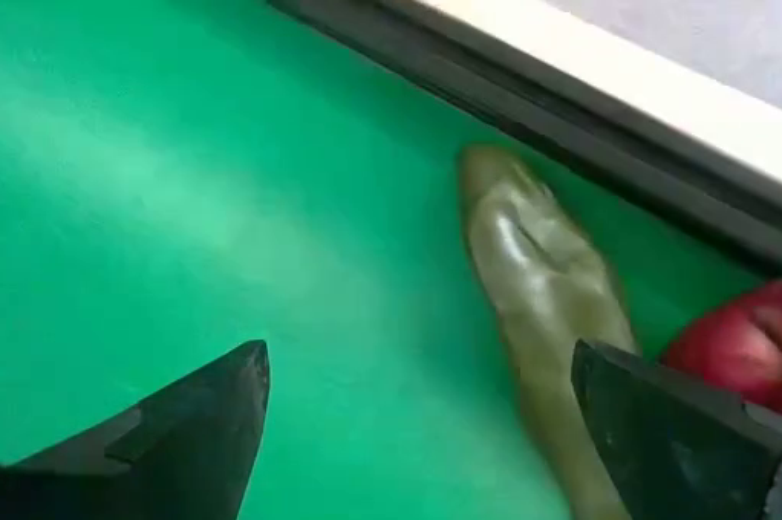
- Going straight to the olive-green long vegetable @ (539,300) from the red apple @ (779,355), does the wrist move toward the image's right or left side?
- left
- To guide a person at the camera from the red apple @ (779,355) to the olive-green long vegetable @ (539,300), do I say go right or left?
- left
